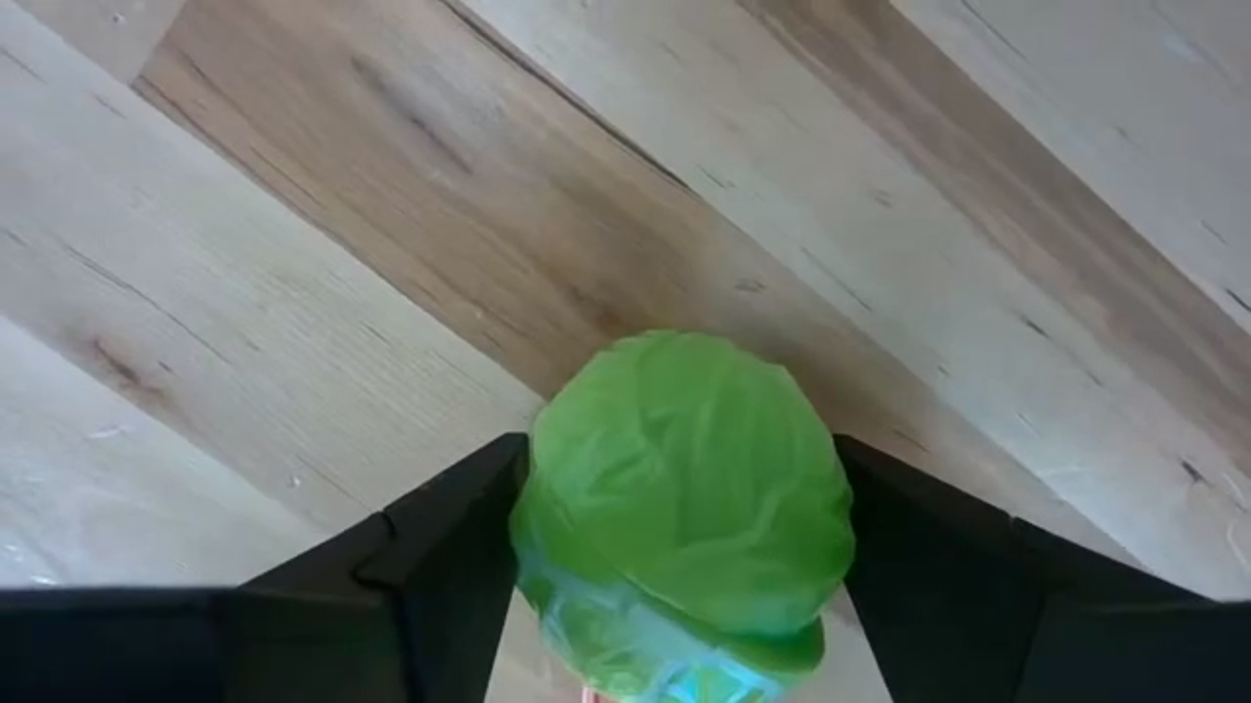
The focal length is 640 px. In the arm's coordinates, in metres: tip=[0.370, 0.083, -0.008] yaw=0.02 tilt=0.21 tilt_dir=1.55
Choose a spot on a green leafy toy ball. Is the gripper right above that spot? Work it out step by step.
Green leafy toy ball: at (681, 512)
Going straight down, the gripper lands at: (688, 467)
Offset right in the image ≈ -0.004 m
Offset up in the image ≈ 0.004 m
Image right, in the arm's axes = (cos(yaw), sin(yaw)) = (cos(0.02), sin(0.02)) = (1.000, 0.020)
Image up, in the arm's axes = (-sin(yaw), cos(yaw)) = (-0.020, 1.000)
Move = offset right * image right + offset up * image up = -0.004 * (1.000, 0.020) + 0.004 * (-0.020, 1.000) = (-0.004, 0.004) m
New position = tip + move = (0.370, 0.083) + (-0.004, 0.004) = (0.366, 0.087) m
Distance to move = sqrt((-0.004)^2 + 0.004^2) = 0.006 m
Lined up (within 0.02 m)? 0.006 < 0.02, so yes
